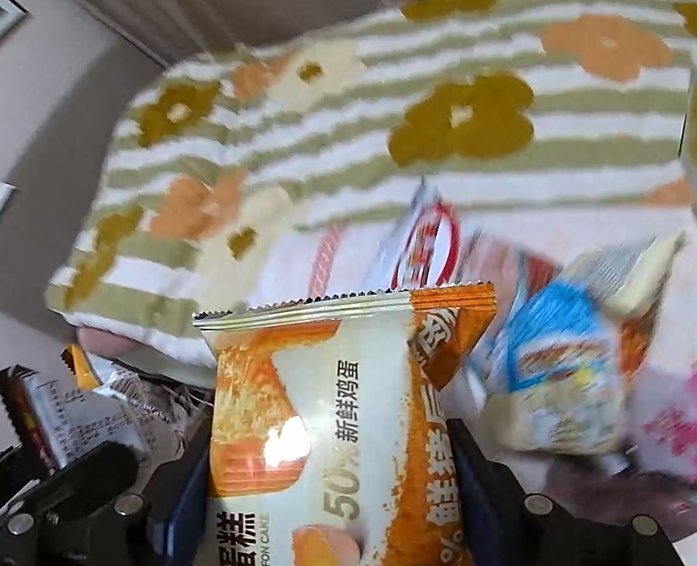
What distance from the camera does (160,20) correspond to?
1166 mm

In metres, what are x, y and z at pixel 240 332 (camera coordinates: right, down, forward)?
(-0.030, 0.014, 0.107)

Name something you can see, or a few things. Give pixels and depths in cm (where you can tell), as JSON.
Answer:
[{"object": "blue packet", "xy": [554, 363], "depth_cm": 14.4}, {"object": "pink packet", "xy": [682, 433]}, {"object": "orange chiffon cake packet", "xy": [349, 465], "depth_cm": 8.2}]

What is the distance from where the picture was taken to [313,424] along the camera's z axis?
3.44 inches

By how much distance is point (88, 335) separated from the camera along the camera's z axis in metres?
0.78

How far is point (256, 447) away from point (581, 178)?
0.58 metres

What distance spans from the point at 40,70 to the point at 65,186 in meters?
0.51

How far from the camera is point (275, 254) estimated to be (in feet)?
1.33

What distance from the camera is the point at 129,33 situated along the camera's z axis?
1.17 metres

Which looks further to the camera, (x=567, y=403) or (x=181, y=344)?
(x=181, y=344)

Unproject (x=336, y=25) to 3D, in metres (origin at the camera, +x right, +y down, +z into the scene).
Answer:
(-0.028, -0.899, 1.159)

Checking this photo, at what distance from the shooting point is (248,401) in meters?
0.09

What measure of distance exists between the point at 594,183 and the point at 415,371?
540mm

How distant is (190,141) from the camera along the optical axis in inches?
37.88

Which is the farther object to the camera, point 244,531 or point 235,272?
point 235,272

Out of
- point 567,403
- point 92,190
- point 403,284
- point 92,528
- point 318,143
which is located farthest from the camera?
point 92,190

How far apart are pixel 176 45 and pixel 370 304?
1698 mm

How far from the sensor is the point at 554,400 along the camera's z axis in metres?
0.14
